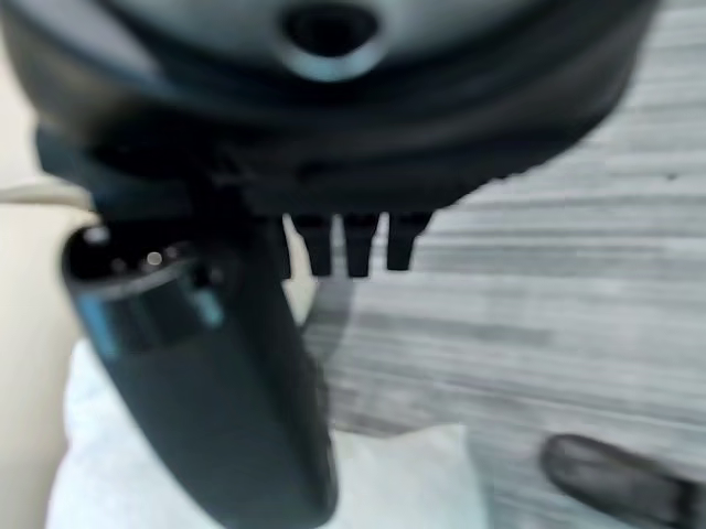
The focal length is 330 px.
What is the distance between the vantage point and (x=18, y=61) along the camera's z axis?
0.04m

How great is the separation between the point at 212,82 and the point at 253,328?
0.04 meters

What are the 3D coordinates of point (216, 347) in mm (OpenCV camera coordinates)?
(-26, 14, 65)

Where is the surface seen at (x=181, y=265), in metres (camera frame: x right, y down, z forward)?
(-0.031, -0.002, 0.061)

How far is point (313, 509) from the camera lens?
99 millimetres

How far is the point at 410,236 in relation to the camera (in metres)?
0.13

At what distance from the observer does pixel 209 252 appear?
0.06 metres

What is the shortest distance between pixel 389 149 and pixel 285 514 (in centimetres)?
10.4

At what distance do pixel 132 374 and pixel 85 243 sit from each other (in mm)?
28

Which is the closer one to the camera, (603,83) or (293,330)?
(603,83)

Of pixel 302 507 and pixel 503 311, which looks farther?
pixel 503 311

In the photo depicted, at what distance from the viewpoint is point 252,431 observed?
0.08 meters

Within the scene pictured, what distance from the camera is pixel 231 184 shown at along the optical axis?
0.201 ft

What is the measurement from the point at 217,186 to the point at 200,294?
0.02 metres

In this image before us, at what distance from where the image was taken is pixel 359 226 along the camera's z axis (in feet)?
0.41

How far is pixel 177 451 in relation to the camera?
0.08m

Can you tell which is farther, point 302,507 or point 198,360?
point 302,507

